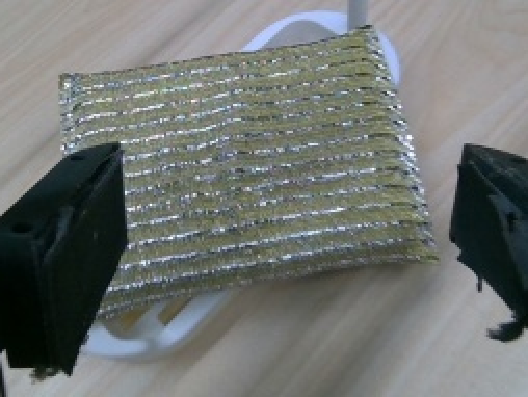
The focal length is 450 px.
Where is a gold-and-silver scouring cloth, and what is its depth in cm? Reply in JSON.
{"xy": [275, 194], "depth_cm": 14.9}
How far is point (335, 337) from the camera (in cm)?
16.0
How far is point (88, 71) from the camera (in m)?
0.232
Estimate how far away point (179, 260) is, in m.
0.143
